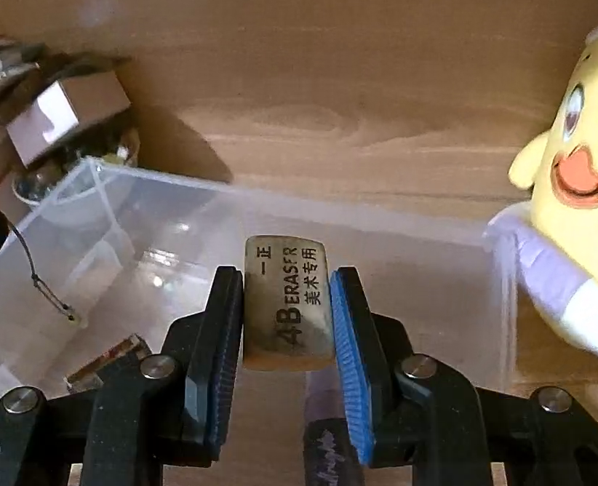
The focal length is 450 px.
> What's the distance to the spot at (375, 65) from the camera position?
about 27.6 centimeters
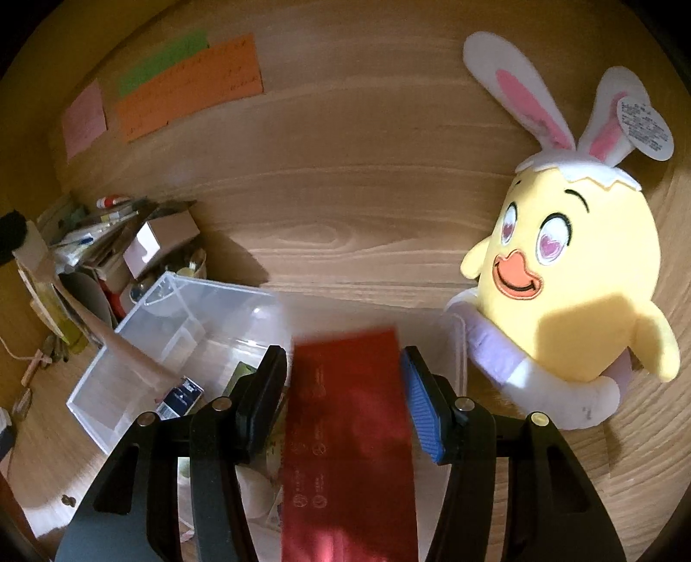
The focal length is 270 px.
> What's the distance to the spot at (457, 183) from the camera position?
about 20.7 centimeters
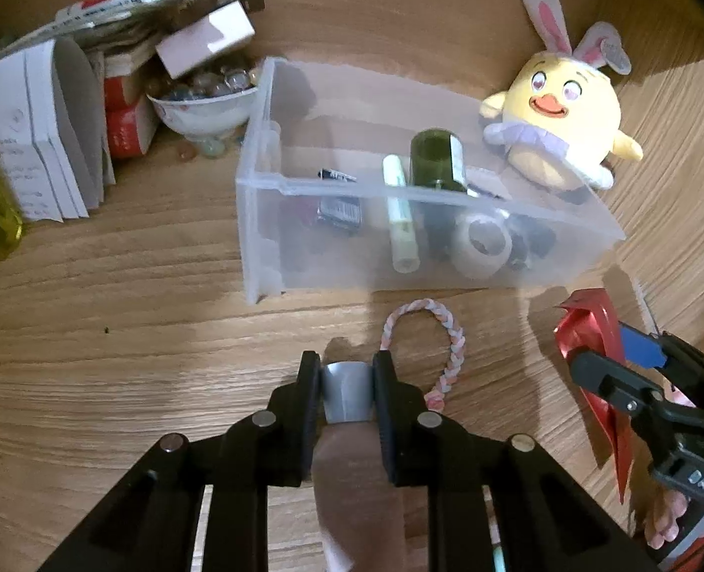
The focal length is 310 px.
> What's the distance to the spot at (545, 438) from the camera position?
about 14.1 centimeters
